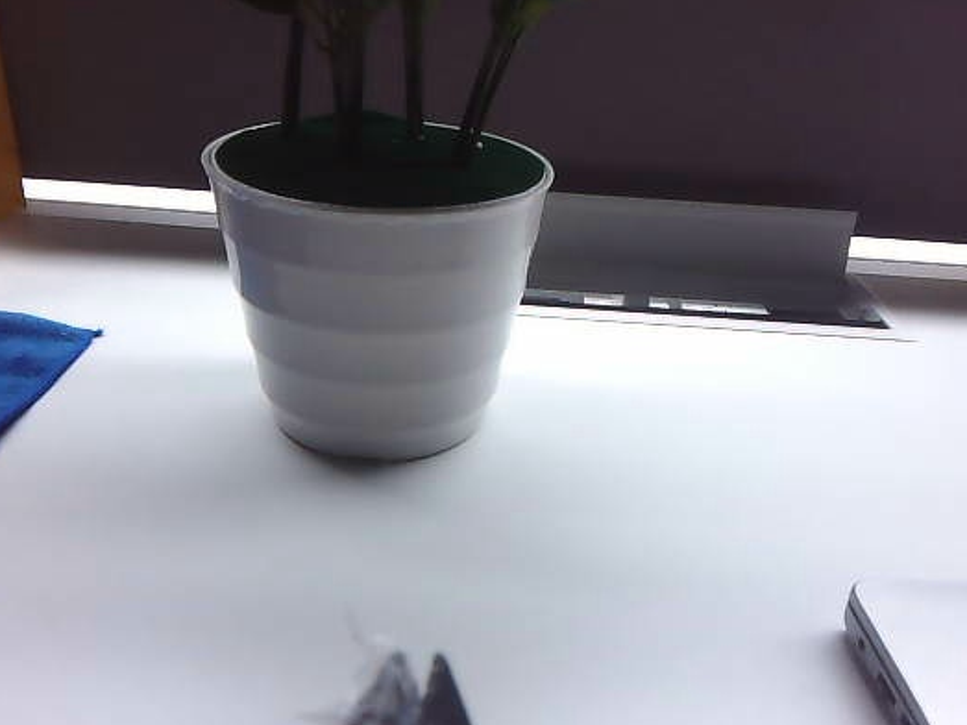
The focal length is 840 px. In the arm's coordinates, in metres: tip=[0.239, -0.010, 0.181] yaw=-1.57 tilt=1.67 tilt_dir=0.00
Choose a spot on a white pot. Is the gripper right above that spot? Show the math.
White pot: at (374, 302)
Spot straight below the gripper: below the image
Error right in the image ≈ -0.041 m
Error up in the image ≈ 0.255 m
Image right, in the arm's axes = (cos(yaw), sin(yaw)) = (cos(-1.57), sin(-1.57)) = (0.001, -1.000)
Image up, in the arm's axes = (-sin(yaw), cos(yaw)) = (1.000, 0.001)
Move = error right × image right + error up × image up = -0.041 × (0.001, -1.000) + 0.255 × (1.000, 0.001) = (0.255, 0.041) m
Goal = tip + move = (0.239, -0.010) + (0.255, 0.041) = (0.494, 0.031) m
Distance to move = √(0.255² + 0.041²) = 0.258 m
Lined up (within 0.02 m)? 0.258 ≥ 0.02, so no
